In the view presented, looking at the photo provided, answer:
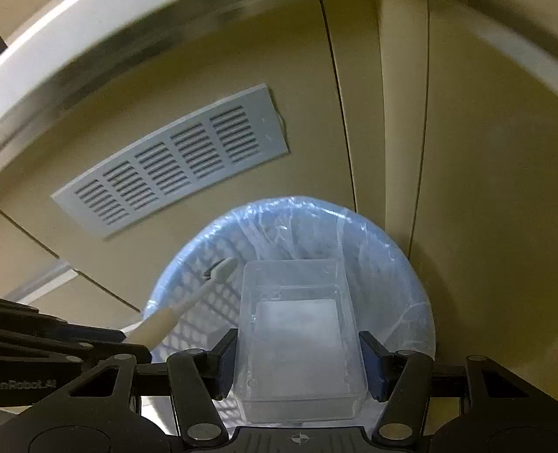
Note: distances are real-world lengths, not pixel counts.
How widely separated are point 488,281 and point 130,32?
0.32m

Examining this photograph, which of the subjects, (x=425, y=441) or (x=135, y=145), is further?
(x=135, y=145)

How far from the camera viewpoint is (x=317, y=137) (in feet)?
1.03

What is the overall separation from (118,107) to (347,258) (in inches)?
9.72

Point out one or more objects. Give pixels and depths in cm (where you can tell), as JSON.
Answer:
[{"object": "toothbrush", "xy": [186, 306]}, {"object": "clear plastic box", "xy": [297, 342]}, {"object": "bin", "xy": [395, 272], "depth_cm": 24.5}]

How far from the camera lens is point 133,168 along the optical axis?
27.9cm

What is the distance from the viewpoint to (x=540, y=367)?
15.3cm

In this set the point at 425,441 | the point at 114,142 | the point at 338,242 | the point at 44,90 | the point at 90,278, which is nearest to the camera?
the point at 425,441

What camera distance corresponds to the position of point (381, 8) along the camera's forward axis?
20.8 cm

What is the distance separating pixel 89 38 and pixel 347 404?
25.0cm

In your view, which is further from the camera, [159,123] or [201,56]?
[159,123]

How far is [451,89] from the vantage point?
17.5 cm

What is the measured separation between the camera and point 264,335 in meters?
0.13

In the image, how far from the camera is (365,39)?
238 millimetres

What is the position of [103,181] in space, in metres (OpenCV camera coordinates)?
(-0.168, -0.046, 0.278)

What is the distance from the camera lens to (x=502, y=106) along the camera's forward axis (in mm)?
133

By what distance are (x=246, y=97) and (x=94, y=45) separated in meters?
0.13

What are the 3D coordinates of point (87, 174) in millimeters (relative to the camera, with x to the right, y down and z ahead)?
(-179, -52, 263)
